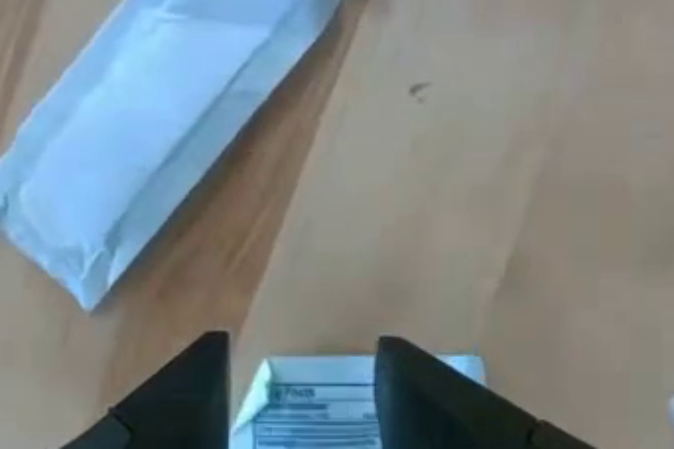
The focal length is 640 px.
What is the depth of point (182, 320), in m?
0.124
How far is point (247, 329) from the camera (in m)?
0.123
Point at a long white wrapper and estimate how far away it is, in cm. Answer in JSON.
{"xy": [164, 97], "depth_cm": 11.9}
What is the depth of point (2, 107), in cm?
12.3
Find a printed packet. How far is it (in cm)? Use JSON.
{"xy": [310, 414], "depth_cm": 12.3}
